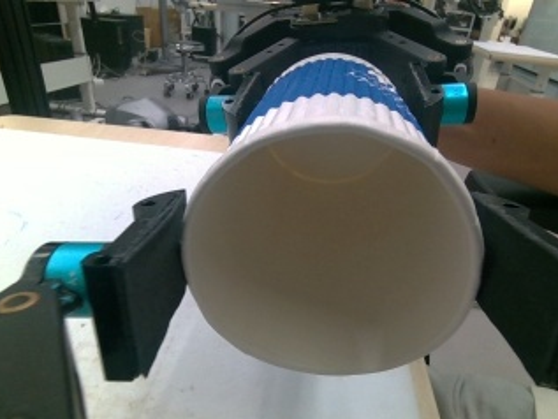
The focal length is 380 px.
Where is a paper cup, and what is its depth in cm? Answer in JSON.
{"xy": [333, 242], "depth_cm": 9.3}
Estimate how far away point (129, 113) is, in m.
1.905
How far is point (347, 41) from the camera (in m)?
0.182
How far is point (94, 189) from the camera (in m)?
0.394
